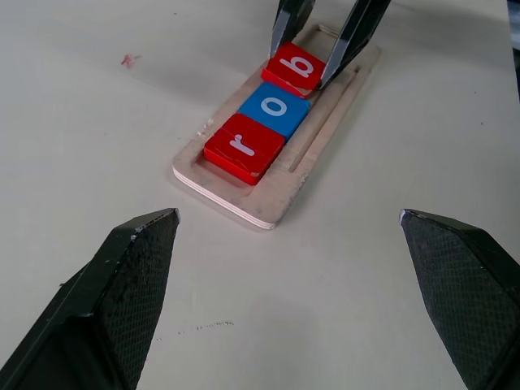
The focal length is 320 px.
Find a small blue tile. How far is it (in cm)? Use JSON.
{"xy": [271, 106], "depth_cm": 17.5}
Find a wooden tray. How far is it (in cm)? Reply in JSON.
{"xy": [262, 203], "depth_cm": 15.0}
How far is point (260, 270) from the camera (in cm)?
13.9
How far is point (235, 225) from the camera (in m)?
0.147
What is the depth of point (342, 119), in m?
0.189
